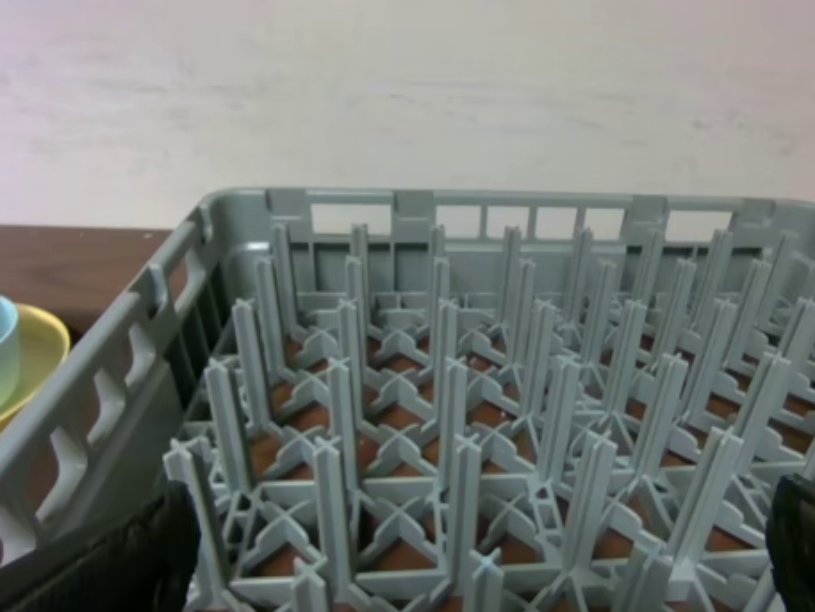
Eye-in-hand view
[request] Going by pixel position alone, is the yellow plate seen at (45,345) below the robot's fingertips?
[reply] No.
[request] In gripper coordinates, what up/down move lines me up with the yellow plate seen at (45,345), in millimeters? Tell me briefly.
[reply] Move the gripper 104 mm down.
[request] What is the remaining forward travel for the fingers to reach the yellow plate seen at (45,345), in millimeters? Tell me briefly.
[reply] Looks like 268 mm.
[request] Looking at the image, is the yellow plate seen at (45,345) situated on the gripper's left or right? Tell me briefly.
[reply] Left, I think.
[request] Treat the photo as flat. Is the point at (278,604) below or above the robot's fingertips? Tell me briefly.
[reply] In the photo, the point at (278,604) is below the robot's fingertips.
